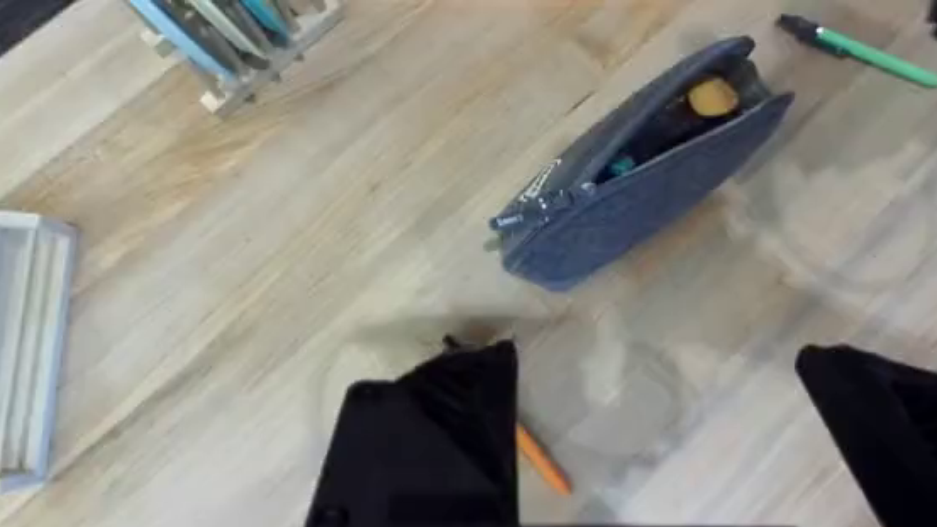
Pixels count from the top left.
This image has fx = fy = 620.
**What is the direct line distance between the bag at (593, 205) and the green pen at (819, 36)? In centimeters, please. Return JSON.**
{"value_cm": 27.9}

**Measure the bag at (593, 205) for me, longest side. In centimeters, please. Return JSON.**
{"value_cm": 24.2}

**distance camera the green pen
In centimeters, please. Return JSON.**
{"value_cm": 50.6}

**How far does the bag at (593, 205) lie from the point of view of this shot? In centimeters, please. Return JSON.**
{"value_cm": 39.2}

